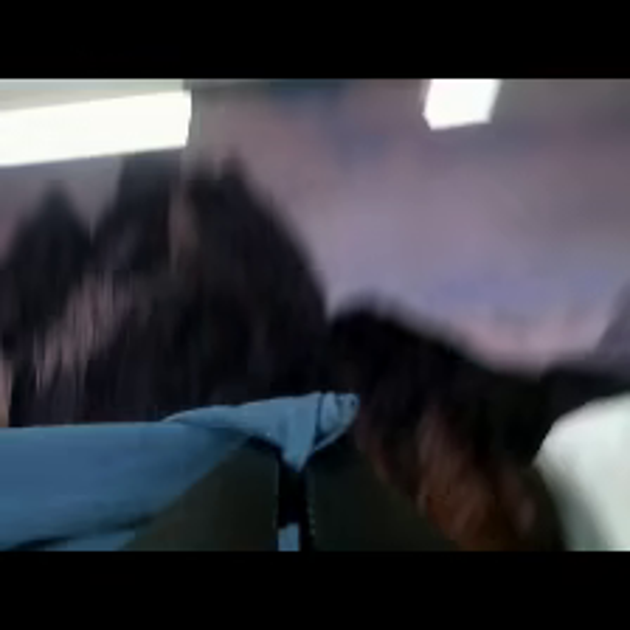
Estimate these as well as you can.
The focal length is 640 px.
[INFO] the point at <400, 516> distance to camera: 0.134 metres
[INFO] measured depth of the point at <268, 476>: 0.150 metres
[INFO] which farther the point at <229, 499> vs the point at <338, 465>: the point at <338, 465>
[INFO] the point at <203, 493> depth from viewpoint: 0.140 metres
